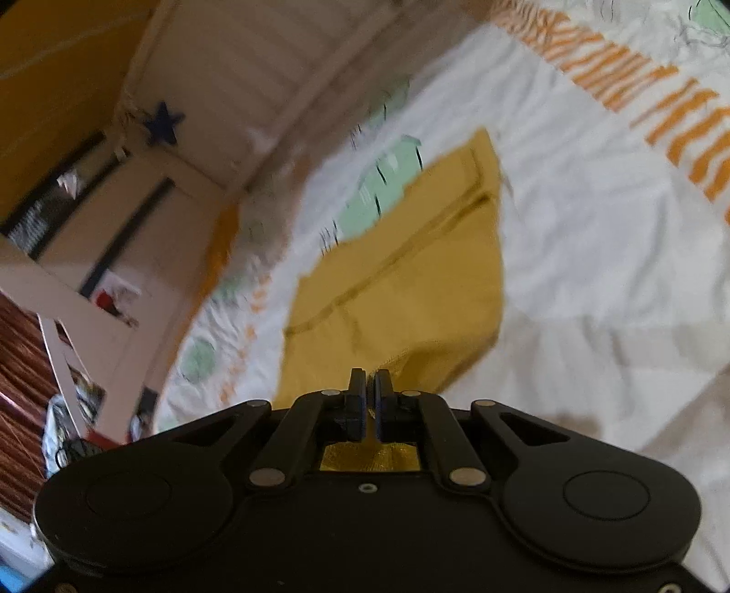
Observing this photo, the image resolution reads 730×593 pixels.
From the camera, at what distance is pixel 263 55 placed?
3.415 ft

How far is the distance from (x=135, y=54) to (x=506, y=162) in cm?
156.4

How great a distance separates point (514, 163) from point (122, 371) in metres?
1.206

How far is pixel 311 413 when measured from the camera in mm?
87

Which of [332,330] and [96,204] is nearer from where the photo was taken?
[332,330]

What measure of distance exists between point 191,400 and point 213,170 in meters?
1.183

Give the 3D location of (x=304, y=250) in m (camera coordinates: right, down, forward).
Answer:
(-0.143, -0.109, 0.740)

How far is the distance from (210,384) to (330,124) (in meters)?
1.031

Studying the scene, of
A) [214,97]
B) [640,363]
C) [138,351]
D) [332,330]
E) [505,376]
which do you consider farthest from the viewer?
[214,97]

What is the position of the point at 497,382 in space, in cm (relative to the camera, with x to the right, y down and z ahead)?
(8.3, 5.4, 20.6)

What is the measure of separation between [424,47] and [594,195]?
95.4 cm

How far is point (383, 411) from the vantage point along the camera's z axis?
0.326ft

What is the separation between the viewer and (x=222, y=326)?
900mm

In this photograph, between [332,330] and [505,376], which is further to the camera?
[332,330]

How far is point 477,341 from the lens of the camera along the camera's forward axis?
24.0cm

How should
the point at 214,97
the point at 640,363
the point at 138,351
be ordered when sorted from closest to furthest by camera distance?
the point at 640,363 → the point at 138,351 → the point at 214,97

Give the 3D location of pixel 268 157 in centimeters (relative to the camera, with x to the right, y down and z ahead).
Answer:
(-44.5, -63.3, 137.3)

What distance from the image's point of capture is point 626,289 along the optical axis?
0.165m

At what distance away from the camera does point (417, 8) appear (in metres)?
0.861

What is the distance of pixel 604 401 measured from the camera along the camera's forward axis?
0.149 meters

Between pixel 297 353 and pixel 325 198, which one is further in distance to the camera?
pixel 325 198

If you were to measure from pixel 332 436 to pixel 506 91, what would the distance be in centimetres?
50.6

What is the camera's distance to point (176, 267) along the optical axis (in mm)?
1226
